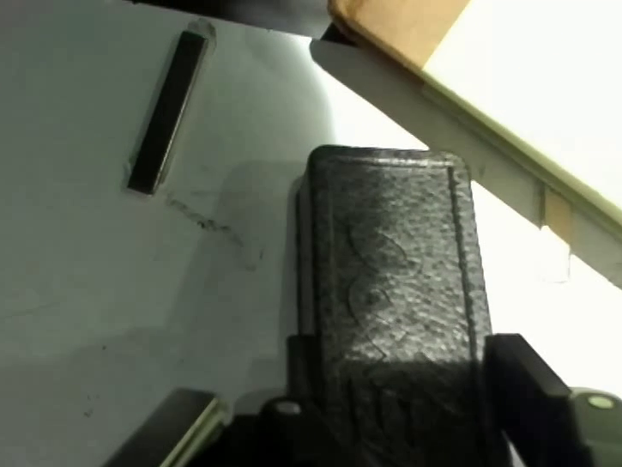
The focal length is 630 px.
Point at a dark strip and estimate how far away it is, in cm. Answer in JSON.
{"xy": [170, 111], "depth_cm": 21.6}
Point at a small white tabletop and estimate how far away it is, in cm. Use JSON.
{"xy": [35, 344], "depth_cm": 22.3}
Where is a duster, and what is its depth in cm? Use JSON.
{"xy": [394, 248], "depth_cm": 18.0}
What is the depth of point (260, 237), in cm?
21.7
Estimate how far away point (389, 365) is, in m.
0.163
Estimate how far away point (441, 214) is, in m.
0.187
